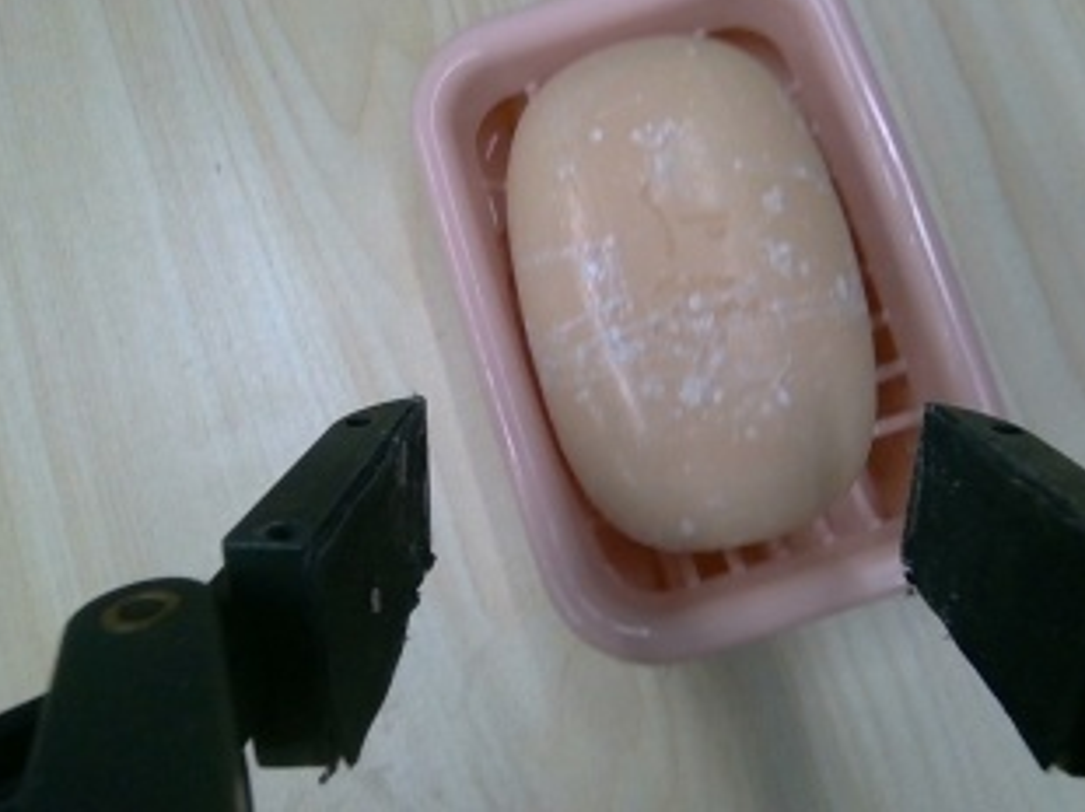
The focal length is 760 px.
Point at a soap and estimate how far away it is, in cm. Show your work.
Location: (691, 288)
Edge pixels: (627, 42), (754, 548)
Apparent size = √((754 − 627)² + (548 − 42)²) = 522 px
Real size ≈ 9.1 cm
Distance = focal length × real size ÷ apparent size = 760 × 9.1 ÷ 522 = 13.2 cm
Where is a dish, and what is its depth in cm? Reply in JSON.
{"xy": [467, 131], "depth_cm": 14.2}
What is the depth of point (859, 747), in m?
0.156
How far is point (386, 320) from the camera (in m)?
0.170
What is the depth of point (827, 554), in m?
0.133
